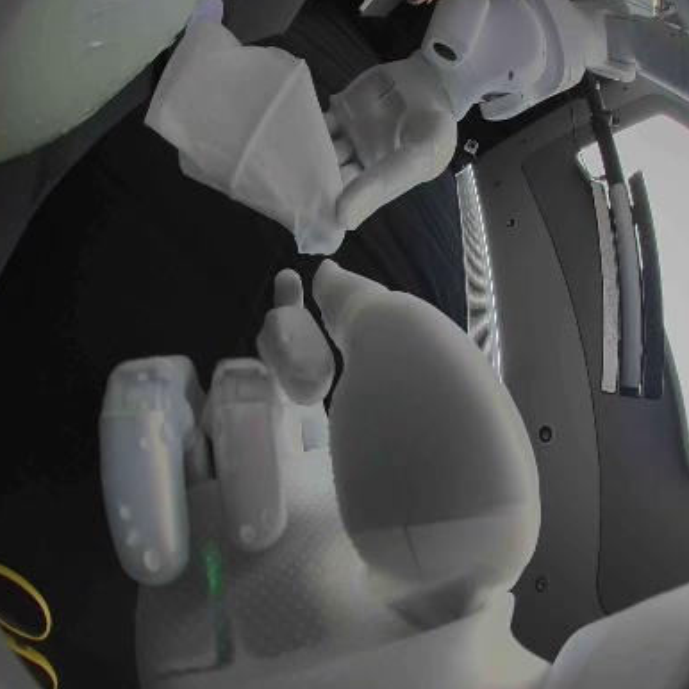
(1) Pixel 159,336 and pixel 536,268: how much farther off is the second one, in meters?
Solution: 0.97
(2) Is pixel 240,259 more in the foreground than pixel 464,306?
Solution: Yes.
(3) Where along the depth axis is pixel 488,323, counting from the camera, in meters?
Solution: 1.54
(4) Estimate how far from the lens pixel 518,266 is. Give it in meters.
Solution: 1.51
(5) How far does pixel 254,307 lie from the point of view of this shot, in meters?
Solution: 0.58
(6) how far between pixel 240,259 and pixel 464,306
Give it in meters.
Solution: 1.63
